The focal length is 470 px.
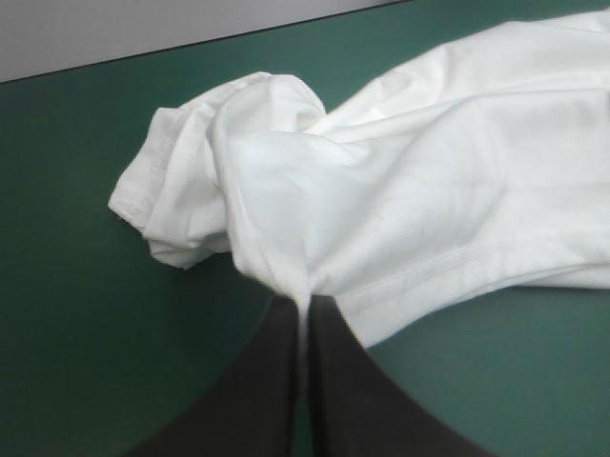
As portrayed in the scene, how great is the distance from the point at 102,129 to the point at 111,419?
0.633 feet

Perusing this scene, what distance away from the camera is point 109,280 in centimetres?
30.7

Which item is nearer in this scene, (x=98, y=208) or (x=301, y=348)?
(x=301, y=348)

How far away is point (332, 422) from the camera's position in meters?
0.067

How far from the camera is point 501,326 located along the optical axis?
0.255m

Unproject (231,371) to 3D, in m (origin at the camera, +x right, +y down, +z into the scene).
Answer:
(-0.012, 0.029, 0.082)

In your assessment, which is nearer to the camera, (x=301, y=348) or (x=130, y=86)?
(x=301, y=348)

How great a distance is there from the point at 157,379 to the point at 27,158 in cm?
18.4

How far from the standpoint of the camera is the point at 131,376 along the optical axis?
11.18 inches

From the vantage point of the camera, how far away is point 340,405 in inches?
2.80

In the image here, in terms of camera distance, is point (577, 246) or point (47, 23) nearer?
point (577, 246)

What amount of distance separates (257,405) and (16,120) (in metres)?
0.356

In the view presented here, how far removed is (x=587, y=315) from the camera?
0.828ft

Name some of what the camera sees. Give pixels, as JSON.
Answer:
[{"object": "T-shirt", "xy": [410, 182]}]

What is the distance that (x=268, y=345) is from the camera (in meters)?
0.090

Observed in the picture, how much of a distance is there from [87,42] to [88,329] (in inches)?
8.54

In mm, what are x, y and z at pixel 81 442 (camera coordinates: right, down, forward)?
(-129, 139, 279)

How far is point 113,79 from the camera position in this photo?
1.159 ft
